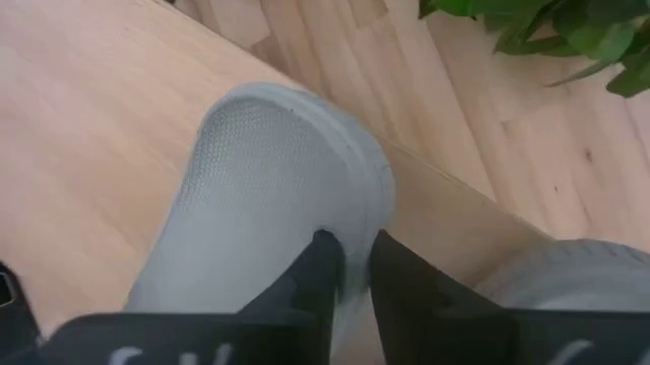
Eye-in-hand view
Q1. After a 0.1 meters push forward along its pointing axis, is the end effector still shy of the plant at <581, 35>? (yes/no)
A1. no

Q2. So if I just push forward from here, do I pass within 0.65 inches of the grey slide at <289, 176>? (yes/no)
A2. no

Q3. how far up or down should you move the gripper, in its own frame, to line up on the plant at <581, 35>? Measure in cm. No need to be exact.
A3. up 7 centimeters

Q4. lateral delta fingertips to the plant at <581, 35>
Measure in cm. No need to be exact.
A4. right 10 centimeters

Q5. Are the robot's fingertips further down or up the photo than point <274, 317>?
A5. up

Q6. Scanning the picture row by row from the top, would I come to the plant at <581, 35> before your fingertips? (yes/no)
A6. yes

